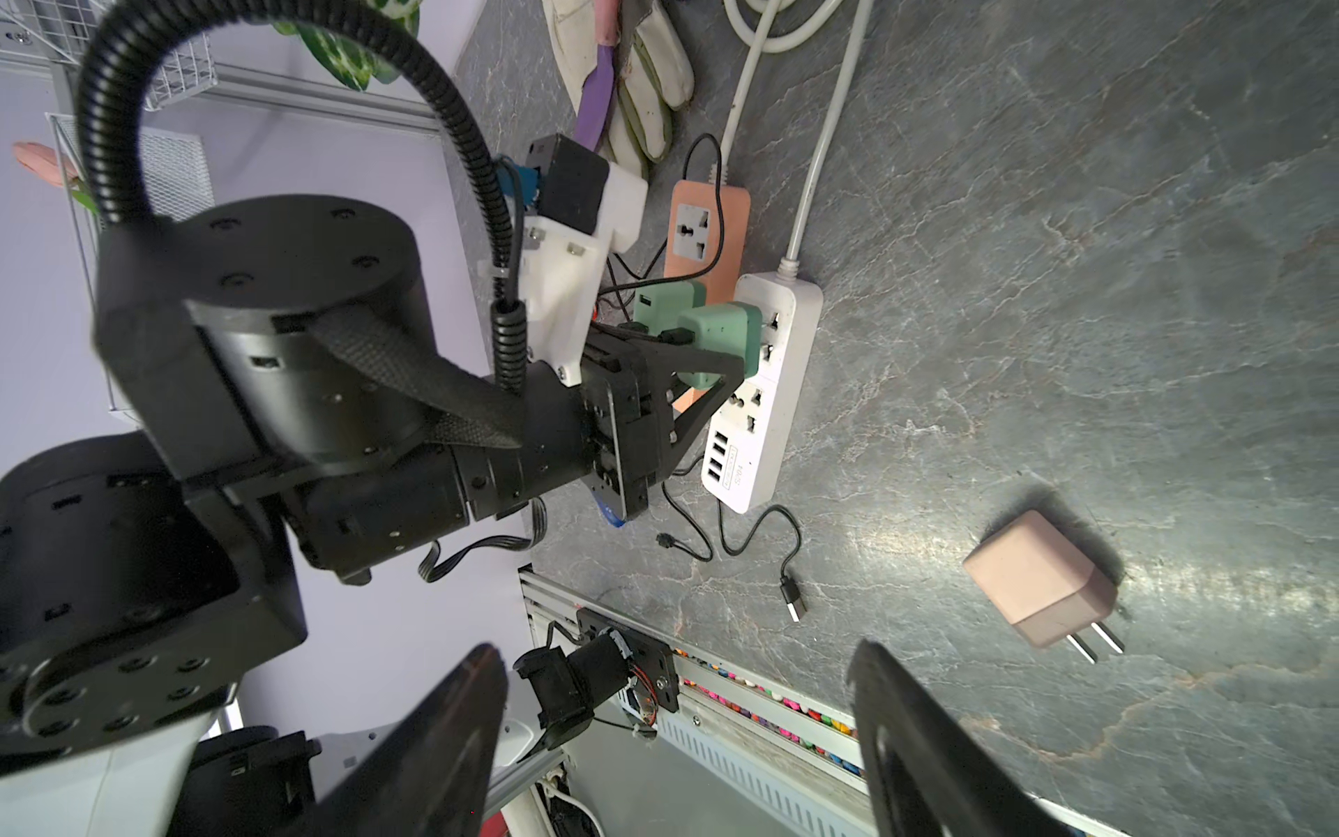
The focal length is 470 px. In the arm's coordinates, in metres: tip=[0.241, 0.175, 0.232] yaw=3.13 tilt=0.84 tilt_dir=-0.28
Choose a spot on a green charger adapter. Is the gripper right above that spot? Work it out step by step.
Green charger adapter: at (720, 337)
Where the gripper would land: (996, 430)
Error right in the picture ≈ -0.121 m
Error up in the picture ≈ 0.040 m
Picture right, in the arm's axes = (cos(yaw), sin(yaw)) = (cos(3.13), sin(3.13)) = (-1.000, 0.012)
Picture up, in the arm's axes = (-sin(yaw), cos(yaw)) = (-0.012, -1.000)
Move = error right × picture right + error up × picture up = -0.121 × (-1.000, 0.012) + 0.040 × (-0.012, -1.000) = (0.121, -0.041) m
Target = tip + move = (0.241, 0.175) + (0.121, -0.041) = (0.362, 0.134) m
Length of the move = √(0.121² + (-0.041)²) = 0.128 m
Lined up (within 0.02 m)? 0.128 ≥ 0.02, so no
